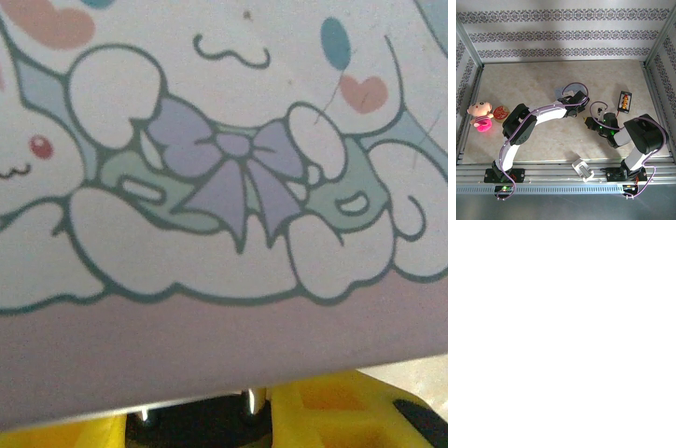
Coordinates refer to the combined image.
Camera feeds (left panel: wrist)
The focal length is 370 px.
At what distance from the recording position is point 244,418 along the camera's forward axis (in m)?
0.077

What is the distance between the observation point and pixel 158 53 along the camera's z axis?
63 millimetres

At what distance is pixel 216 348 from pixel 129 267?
21mm

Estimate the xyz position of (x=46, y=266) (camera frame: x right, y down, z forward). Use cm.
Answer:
(-2.8, 0.7, 5.6)

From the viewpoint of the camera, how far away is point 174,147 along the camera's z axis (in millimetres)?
64

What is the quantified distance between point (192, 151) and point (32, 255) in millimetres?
32

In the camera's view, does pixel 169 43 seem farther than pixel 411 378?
No

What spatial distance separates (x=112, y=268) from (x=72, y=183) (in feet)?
0.050

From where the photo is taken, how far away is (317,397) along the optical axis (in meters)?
0.075

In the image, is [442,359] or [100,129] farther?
[442,359]

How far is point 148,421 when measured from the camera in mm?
71

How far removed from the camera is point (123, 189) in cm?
6.0

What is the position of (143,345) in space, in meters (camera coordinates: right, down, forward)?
(-0.013, 0.020, 0.059)

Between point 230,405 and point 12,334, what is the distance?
46mm

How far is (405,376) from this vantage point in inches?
7.40

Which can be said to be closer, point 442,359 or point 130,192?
point 130,192

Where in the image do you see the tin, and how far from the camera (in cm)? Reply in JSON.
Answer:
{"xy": [211, 187], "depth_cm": 6.5}

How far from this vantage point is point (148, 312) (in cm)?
6.0
